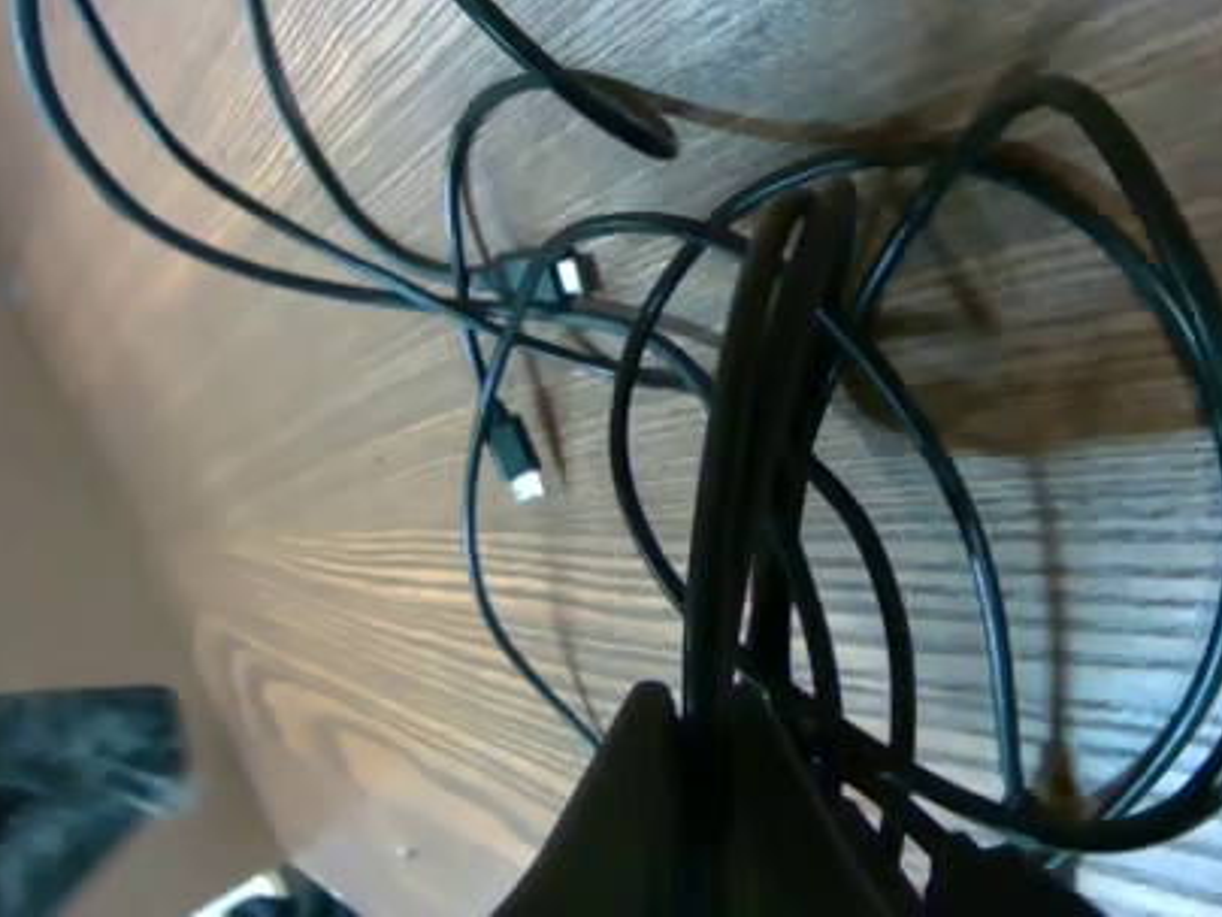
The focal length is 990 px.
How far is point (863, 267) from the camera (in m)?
0.160
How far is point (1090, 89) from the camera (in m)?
0.124
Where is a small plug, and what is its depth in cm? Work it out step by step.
Location: (518, 467)
Edges: (493, 409), (532, 497)
Apparent size = √((532 - 493)² + (497 - 409)²) = 96 px
Actual size ≈ 2.6 cm
Depth = focal length · actual size / apparent size = 990 · 2.6 / 96 = 26.8 cm
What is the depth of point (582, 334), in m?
0.223
